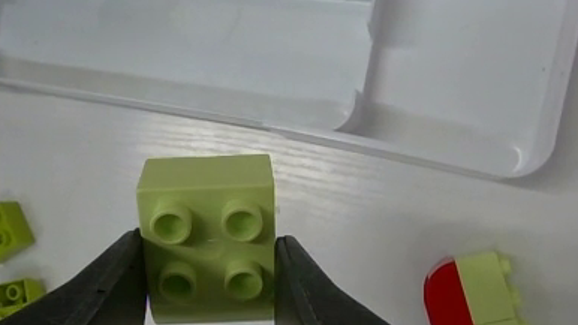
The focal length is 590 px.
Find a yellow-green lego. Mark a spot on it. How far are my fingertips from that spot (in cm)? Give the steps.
Where the fingertips would meet: pixel (210, 248), depth ~ 14.9 cm
Yellow-green lego: pixel (205, 207), depth ~ 13.5 cm
Ahead = object depth - fingertip depth = 13.5 - 14.9 = -1.4 cm
Right of the fingertips ~ 0.0 cm
Down from the fingertips ~ -1.1 cm
Straight-line distance = sqrt(ahead**2 + right**2 + down**2) = sqrt((-1.4)**2 + 0.0**2 + (-1.1)**2) = 1.8 cm
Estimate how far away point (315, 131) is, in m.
0.320
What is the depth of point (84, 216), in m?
0.381
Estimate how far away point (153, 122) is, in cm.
36.9
